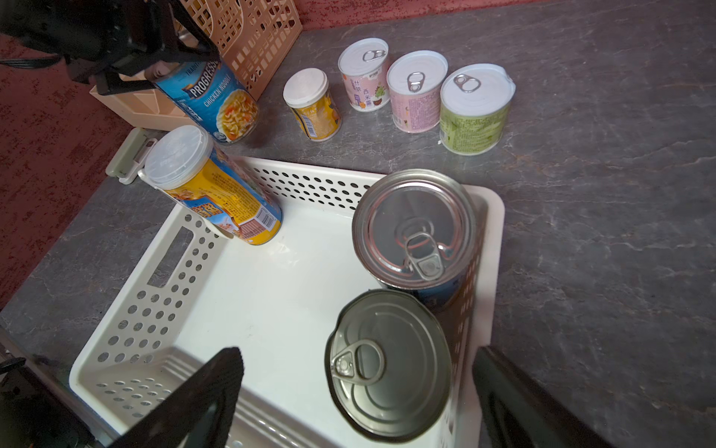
Relative to the gripper, how far over to the left or right is the basket at (202,297)?
A: right by 199 mm
B: left by 199 mm
B
move needed by the fingertips to reach the yellow can at (187,167), gripper frame
A: left by 149 mm, then down by 27 mm, then forward by 155 mm
B: left by 149 mm, then up by 27 mm, then forward by 155 mm
C: right by 149 mm, then up by 27 mm, then forward by 155 mm
D: right by 149 mm, then down by 27 mm, then forward by 155 mm
B
can u tell if the green can at (478,89) is left or right of gripper
A: left
B: right
B
Looking at the image, how far left or right of the fingertips is the silver-lidded can at (414,218)?
A: left by 42 mm
B: right by 42 mm
B
